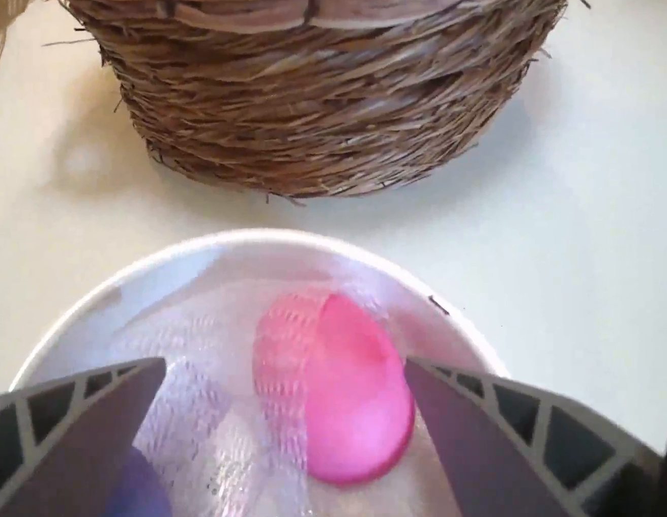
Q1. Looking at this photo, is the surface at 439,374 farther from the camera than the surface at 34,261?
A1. no

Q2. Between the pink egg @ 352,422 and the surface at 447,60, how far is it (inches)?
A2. 4.3 inches

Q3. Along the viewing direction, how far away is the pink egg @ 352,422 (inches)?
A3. 5.0 inches

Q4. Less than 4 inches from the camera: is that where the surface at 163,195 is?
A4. no

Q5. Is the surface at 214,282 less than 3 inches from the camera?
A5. no

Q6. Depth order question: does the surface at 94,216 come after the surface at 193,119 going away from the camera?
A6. yes

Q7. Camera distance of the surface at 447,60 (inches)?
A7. 5.9 inches

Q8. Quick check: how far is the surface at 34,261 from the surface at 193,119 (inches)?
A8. 3.8 inches

